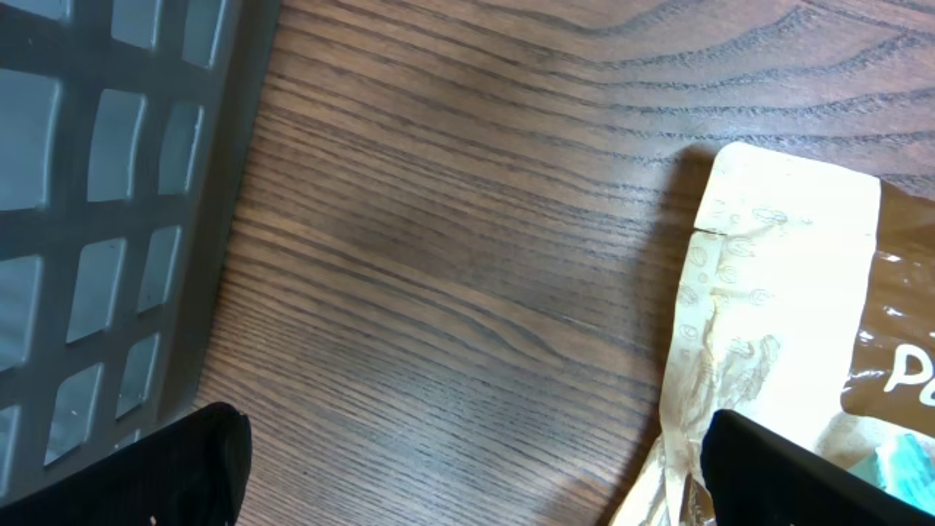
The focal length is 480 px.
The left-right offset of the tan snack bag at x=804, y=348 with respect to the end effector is 8.8 centimeters right.
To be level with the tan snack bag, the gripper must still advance 2.9 centimeters.
